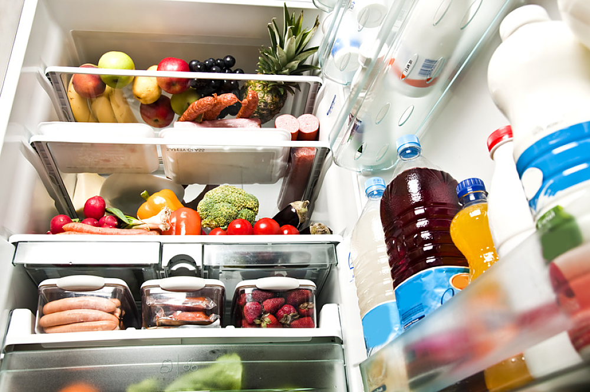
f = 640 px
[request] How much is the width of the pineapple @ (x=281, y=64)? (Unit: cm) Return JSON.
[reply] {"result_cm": 13.1}
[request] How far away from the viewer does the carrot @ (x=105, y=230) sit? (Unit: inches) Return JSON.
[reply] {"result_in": 47.2}
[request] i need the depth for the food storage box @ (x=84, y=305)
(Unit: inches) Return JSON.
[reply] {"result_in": 42.1}
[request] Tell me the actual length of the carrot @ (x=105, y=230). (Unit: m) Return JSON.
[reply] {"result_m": 0.179}
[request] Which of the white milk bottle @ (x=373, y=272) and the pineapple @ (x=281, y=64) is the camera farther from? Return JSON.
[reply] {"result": "pineapple"}
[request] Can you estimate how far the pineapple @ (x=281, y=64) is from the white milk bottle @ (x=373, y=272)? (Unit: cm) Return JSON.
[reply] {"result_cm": 69.4}
